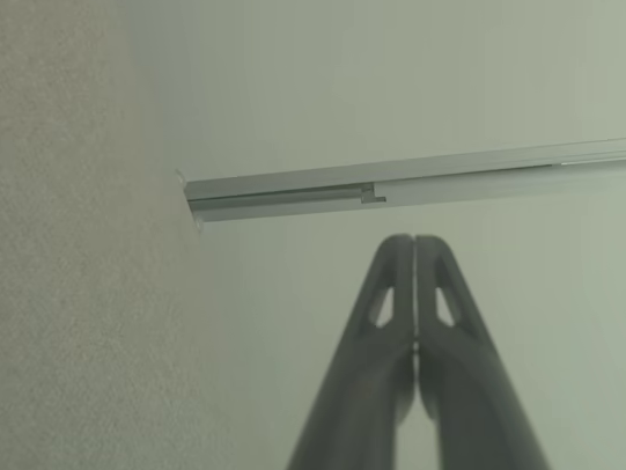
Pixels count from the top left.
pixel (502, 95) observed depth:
665 millimeters
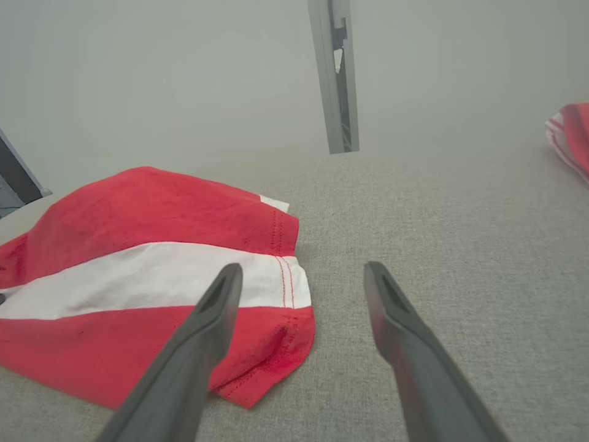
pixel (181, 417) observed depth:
58 millimeters
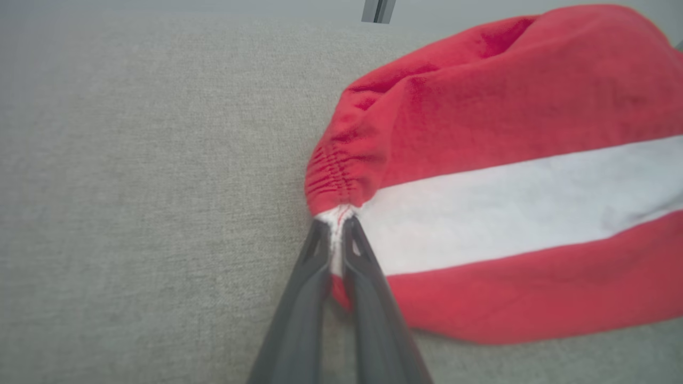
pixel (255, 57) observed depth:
189 millimeters
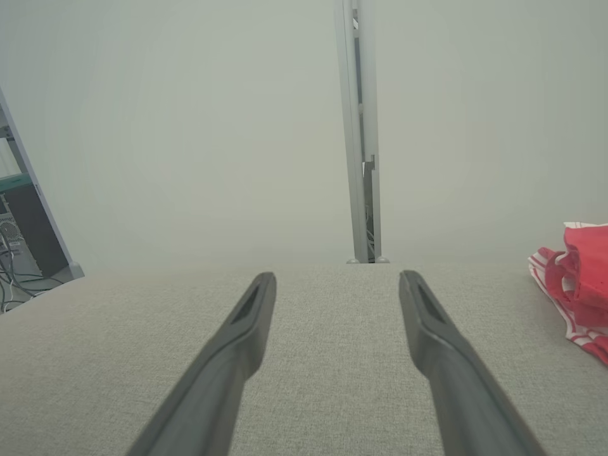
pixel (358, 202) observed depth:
766 millimeters
